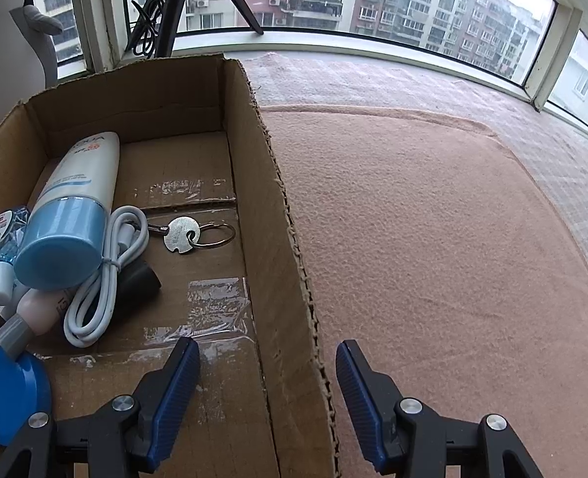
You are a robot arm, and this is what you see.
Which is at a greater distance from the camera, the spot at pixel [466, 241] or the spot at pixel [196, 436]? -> The spot at pixel [466, 241].
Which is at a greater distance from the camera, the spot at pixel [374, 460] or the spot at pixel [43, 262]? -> The spot at pixel [43, 262].
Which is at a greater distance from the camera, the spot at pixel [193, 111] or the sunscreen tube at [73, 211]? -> The spot at pixel [193, 111].
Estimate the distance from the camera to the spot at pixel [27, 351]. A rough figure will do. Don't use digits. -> Four inches.
